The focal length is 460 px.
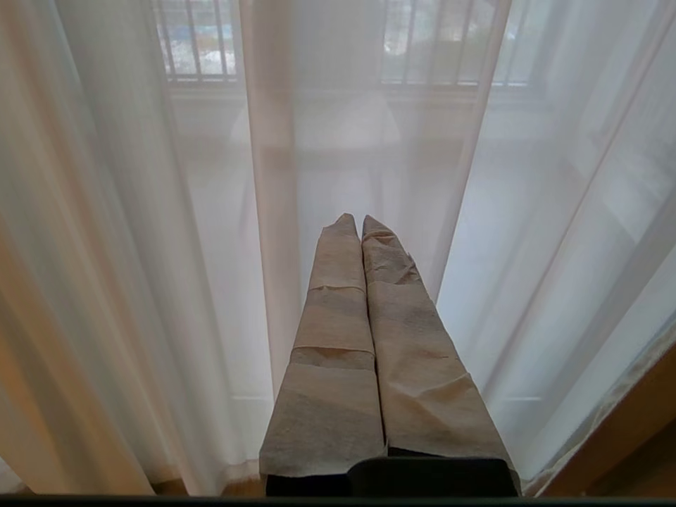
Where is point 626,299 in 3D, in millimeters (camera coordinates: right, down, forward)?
(467, 75, 757)

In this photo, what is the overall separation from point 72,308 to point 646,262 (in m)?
0.86

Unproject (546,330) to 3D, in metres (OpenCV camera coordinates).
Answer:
(0.368, 0.137, 0.824)

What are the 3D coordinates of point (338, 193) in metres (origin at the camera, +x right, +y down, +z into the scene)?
(0.000, -0.081, 0.620)

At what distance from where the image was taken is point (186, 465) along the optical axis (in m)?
0.90

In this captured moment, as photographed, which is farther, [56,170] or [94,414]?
[94,414]

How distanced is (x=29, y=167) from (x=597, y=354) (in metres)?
0.95

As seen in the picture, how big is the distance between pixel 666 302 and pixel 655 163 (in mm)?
275

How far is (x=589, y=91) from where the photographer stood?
1.816 feet

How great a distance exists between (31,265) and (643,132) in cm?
80.3

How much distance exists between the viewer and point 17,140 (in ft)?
1.67

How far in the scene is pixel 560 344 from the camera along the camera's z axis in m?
0.84

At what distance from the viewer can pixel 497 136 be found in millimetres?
584

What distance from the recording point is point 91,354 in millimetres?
719

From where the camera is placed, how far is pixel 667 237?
26.71 inches

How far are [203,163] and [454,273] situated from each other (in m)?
0.42

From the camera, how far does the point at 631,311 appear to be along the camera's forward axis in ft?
2.57

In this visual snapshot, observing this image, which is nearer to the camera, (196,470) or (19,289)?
(19,289)

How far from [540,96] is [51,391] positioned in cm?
80.8

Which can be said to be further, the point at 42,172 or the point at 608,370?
the point at 608,370

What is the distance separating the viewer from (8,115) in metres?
0.49
